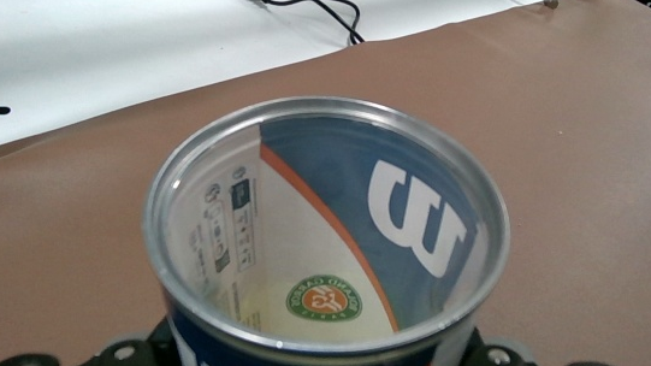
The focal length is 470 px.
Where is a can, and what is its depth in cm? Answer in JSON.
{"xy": [325, 249], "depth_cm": 16.6}
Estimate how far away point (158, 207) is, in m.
0.112
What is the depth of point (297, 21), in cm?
68.9
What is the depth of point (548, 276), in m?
0.356
